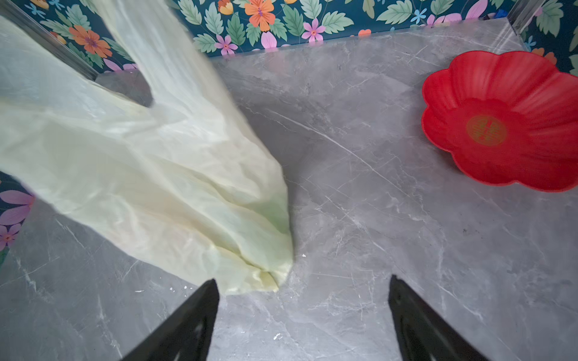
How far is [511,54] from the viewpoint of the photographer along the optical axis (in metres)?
0.356

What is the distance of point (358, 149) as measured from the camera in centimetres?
39.2

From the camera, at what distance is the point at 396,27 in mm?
510

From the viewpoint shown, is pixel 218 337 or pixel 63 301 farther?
pixel 63 301

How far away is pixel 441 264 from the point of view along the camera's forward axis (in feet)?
0.991

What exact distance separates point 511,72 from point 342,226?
0.398 meters

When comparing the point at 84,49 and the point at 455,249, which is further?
the point at 84,49

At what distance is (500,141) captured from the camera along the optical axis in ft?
1.157

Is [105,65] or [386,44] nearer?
[386,44]

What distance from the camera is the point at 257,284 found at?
0.317 metres

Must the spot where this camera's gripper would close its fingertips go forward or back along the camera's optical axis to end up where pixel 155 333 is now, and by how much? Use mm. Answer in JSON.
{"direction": "back", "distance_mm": 30}

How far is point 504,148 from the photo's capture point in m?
0.347

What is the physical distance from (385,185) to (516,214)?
19.1 centimetres

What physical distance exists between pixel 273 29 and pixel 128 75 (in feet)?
1.520

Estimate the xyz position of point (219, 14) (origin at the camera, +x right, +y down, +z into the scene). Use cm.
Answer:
(-20.0, -37.0, 49.9)

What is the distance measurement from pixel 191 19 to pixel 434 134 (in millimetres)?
612

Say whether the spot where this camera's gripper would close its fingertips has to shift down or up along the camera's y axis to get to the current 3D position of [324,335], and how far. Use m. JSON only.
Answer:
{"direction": "down", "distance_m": 0.169}

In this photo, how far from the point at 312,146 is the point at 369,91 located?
17.0cm

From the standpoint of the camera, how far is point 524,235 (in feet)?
0.980

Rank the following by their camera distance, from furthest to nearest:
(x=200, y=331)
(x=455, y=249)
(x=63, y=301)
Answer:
(x=63, y=301), (x=455, y=249), (x=200, y=331)

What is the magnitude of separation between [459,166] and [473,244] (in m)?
0.113

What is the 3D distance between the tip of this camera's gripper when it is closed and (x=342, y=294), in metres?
0.255

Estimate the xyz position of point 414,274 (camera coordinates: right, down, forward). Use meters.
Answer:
(0.170, 0.140, 0.303)

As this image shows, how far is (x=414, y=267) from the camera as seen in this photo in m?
0.306

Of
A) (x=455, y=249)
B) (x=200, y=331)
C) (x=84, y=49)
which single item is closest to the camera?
(x=200, y=331)

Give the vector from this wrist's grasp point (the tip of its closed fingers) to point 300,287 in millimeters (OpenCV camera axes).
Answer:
(1, 117, 228)

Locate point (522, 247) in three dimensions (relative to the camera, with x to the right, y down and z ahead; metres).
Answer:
(0.320, 0.100, 0.293)
